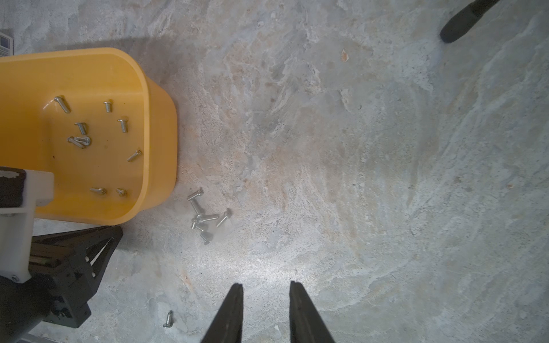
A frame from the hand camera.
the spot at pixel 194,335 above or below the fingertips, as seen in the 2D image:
below
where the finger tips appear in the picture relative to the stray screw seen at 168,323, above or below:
above
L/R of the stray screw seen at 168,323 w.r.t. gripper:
left
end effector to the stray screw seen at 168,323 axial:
9.2 cm
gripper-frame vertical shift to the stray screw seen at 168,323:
19.3 cm down
